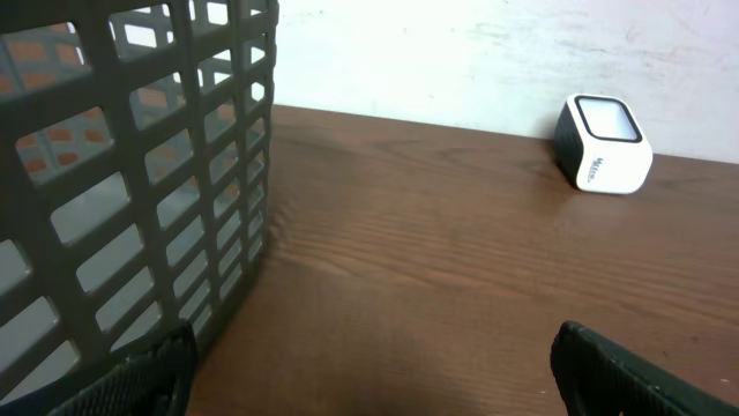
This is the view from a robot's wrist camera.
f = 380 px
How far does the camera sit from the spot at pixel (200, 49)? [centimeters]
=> Looks like 15.0 cm.
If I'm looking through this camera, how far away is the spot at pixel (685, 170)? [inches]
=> Roughly 21.7 in from the viewpoint.
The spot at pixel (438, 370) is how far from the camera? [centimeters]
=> 26.4 cm.
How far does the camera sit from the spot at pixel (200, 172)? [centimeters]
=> Its depth is about 17.2 cm.
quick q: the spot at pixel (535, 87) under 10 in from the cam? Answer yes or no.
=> No
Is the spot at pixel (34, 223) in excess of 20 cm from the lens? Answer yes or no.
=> No
